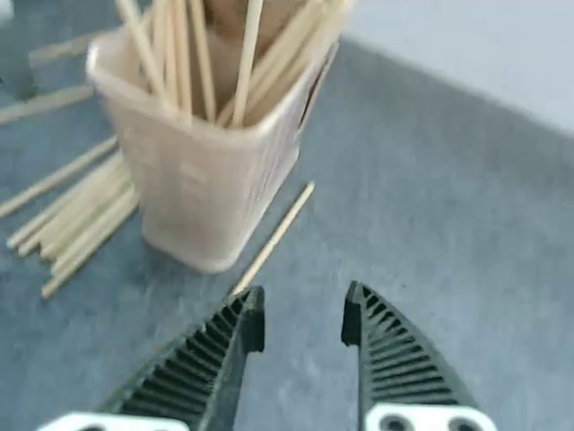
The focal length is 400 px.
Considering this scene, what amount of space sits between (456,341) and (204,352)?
0.25m

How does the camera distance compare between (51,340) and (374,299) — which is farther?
(51,340)

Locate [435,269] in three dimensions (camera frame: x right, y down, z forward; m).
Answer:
(0.111, 0.043, 0.323)

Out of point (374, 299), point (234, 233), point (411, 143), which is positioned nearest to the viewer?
point (374, 299)

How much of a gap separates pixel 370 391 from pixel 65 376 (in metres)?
0.23

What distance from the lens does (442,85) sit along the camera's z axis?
43.4 centimetres

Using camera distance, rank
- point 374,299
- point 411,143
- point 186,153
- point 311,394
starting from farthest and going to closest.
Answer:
1. point 411,143
2. point 311,394
3. point 186,153
4. point 374,299

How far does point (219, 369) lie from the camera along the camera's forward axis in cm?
9.4

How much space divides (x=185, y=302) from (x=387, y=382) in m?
0.21

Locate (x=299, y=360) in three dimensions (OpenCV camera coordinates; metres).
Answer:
(0.002, 0.096, 0.270)

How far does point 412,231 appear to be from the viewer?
0.34 m

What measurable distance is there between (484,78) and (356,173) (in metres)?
0.19

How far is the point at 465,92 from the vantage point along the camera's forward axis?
436mm

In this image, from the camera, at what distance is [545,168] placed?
404 millimetres

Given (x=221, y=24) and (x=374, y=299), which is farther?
(x=221, y=24)

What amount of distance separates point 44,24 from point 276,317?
34.2 centimetres

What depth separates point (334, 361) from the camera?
0.27 metres

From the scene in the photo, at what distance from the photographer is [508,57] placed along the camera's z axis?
0.40 metres

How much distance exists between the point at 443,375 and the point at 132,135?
0.16 metres

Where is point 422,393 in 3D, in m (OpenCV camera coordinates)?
(0.026, 0.037, 0.084)

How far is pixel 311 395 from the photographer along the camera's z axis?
0.857ft

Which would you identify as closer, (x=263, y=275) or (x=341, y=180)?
(x=263, y=275)

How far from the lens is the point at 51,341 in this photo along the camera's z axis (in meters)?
0.25
